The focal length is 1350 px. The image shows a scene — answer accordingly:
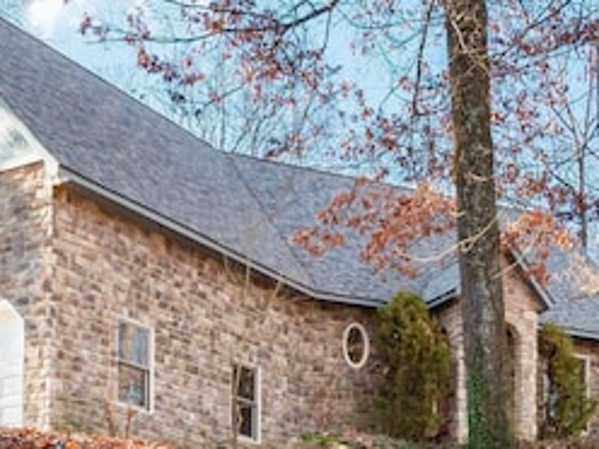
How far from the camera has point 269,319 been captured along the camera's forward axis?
18.3 metres

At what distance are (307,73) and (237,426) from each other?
628 centimetres

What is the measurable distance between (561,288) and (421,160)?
10232mm

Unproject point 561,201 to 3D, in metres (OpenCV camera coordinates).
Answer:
(2.57, -0.22, 13.23)

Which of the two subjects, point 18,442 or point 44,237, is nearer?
point 18,442

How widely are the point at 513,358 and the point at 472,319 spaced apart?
6755mm

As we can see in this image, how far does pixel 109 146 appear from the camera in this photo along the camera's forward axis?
676 inches

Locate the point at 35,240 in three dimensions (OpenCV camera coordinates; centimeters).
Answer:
(-294, 18, 1503)

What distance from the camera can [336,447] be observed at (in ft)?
42.7

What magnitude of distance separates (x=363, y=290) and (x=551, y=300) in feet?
11.4

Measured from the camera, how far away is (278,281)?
1810 cm

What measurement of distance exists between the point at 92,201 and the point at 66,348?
5.84ft

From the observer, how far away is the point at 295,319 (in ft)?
62.1

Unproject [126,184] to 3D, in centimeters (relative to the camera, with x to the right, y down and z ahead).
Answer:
(-207, -48, 1624)

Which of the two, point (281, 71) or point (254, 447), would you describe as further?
point (254, 447)

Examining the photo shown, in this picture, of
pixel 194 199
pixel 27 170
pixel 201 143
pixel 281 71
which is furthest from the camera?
pixel 201 143

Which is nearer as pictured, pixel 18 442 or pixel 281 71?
pixel 18 442

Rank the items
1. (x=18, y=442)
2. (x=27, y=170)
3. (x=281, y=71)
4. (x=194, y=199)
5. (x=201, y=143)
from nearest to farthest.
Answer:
(x=18, y=442) < (x=281, y=71) < (x=27, y=170) < (x=194, y=199) < (x=201, y=143)

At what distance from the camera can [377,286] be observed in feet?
65.8

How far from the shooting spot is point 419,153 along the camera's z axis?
13.9 m

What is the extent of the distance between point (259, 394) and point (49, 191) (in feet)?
14.6

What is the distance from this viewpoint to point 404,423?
18.8 metres

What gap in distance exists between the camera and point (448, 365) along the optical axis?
19.3 meters
